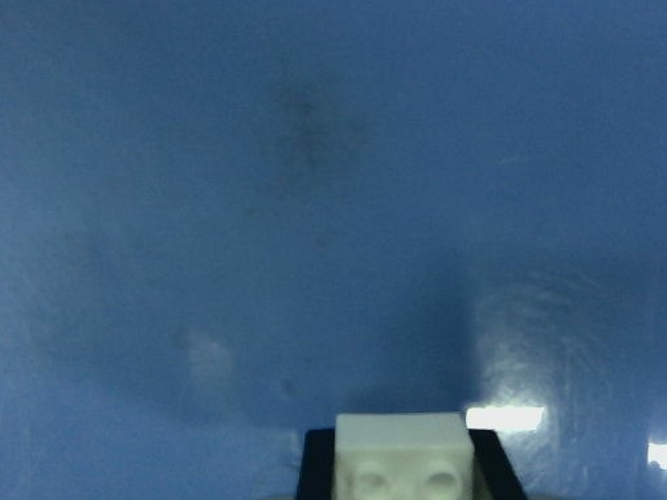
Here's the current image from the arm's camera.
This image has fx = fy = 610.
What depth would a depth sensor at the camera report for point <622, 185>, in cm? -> 16.0 cm
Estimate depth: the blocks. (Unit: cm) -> 14.6 cm
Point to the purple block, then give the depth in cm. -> no purple block in view
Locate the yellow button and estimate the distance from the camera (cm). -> not visible
